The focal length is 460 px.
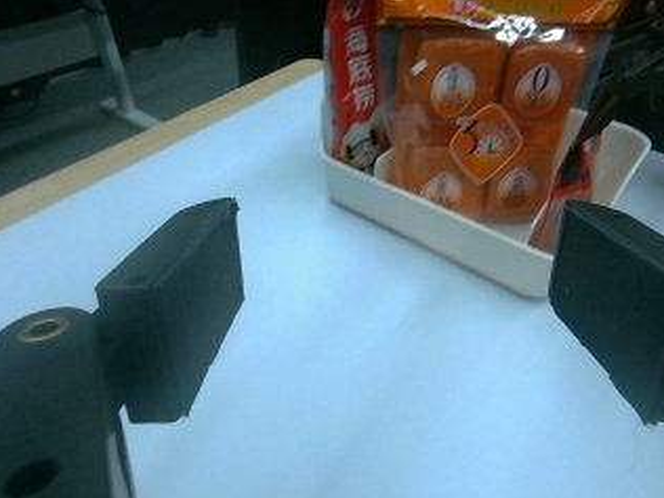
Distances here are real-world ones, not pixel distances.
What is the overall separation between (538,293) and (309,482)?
0.198 metres

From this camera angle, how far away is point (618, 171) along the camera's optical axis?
0.348 metres

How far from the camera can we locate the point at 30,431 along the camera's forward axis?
0.180ft

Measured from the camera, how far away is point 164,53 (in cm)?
235.6

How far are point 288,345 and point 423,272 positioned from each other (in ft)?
0.393

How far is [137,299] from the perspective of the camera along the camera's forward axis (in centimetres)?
7.4

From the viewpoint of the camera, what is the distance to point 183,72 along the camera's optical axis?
2187 millimetres

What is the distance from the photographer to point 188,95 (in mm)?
2012

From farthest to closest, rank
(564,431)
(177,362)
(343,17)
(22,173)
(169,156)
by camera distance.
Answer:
(22,173) > (169,156) > (343,17) > (564,431) > (177,362)

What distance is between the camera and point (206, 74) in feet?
7.166

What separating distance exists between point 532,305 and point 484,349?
59 mm

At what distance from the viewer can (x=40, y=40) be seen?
5.054ft

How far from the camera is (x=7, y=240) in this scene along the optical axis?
14.82 inches

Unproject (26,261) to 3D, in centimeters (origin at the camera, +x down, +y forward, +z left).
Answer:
(0.9, 35.9, 22.9)

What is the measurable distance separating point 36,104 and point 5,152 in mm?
384

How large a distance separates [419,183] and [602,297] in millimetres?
273

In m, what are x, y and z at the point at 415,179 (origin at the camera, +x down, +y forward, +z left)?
(-0.054, 0.351, -0.065)

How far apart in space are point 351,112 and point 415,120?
49mm

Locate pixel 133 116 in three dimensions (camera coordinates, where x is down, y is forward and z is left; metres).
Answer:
(-0.505, 1.789, 0.751)

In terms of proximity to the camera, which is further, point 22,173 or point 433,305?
point 22,173

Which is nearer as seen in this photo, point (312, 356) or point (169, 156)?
point (312, 356)

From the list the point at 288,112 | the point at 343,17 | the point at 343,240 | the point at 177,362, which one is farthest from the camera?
the point at 288,112

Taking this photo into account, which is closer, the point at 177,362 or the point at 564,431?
the point at 177,362
